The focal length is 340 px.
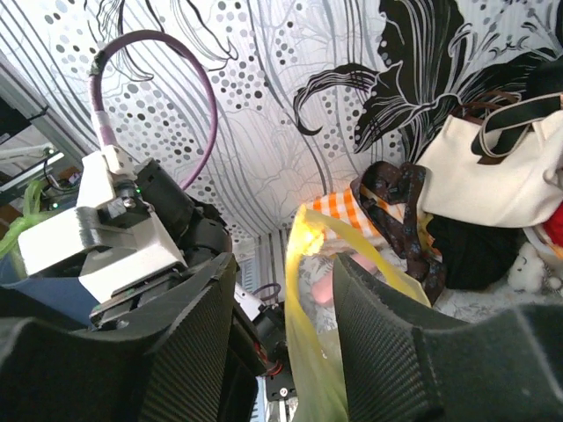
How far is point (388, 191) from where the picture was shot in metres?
0.763

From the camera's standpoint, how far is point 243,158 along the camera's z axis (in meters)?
0.773

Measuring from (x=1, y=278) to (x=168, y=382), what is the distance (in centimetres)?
89.4

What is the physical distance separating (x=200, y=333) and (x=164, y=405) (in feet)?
0.078

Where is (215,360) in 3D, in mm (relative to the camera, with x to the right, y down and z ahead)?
(-22, 46, 108)

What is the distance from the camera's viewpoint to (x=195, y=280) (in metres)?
0.112

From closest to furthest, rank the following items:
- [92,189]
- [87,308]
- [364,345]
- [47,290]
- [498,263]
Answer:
[364,345]
[92,189]
[498,263]
[47,290]
[87,308]

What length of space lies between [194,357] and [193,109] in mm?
653

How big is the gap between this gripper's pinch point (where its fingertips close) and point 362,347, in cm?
6.4

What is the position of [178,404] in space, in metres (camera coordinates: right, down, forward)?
(-0.023, 0.041, 0.073)

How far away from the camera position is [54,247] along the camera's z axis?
0.195m

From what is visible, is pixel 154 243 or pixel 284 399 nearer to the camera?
pixel 154 243

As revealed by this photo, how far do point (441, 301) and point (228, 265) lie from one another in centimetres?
63.3

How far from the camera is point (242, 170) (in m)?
0.795

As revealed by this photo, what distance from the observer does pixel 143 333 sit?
0.065 metres

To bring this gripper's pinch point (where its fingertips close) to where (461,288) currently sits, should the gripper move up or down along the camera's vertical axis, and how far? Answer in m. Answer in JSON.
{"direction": "down", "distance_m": 0.120}

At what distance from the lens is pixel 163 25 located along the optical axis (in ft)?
1.830

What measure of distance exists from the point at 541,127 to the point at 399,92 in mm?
257

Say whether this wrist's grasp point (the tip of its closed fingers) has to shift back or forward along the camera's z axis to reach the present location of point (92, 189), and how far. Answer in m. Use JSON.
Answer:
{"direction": "forward", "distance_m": 0.056}

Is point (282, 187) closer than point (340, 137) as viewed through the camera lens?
No

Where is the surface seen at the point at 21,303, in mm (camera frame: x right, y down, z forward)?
(-594, 200, 766)

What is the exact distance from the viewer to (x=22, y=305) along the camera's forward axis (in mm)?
770

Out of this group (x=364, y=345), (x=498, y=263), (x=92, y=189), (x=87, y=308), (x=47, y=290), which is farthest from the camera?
(x=87, y=308)

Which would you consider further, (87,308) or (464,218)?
(87,308)

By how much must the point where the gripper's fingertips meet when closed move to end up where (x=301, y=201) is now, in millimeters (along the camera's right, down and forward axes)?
(48, -55, 741)

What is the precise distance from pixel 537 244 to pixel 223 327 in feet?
2.087

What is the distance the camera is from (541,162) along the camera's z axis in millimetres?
530
